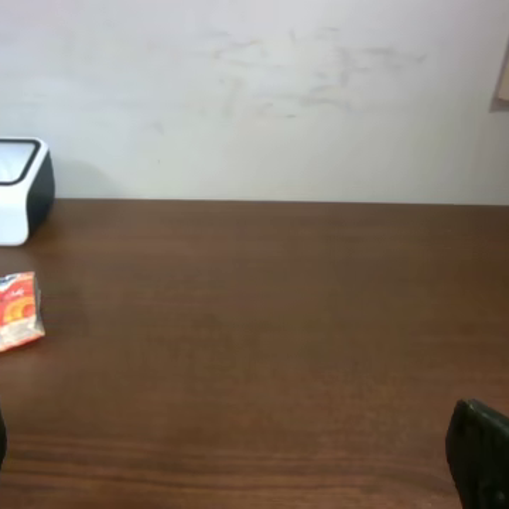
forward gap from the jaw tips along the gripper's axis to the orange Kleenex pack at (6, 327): 22.2 centimetres
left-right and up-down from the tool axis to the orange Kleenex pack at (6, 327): left: 16.8 centimetres, then down: 12.6 centimetres
